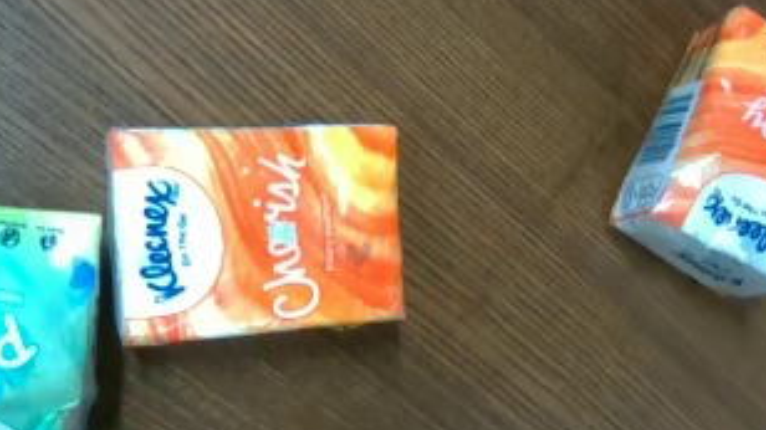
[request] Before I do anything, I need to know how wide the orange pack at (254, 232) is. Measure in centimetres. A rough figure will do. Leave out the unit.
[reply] 5
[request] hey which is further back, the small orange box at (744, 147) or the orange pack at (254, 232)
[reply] small orange box
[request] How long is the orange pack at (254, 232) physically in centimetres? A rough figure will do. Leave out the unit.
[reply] 7
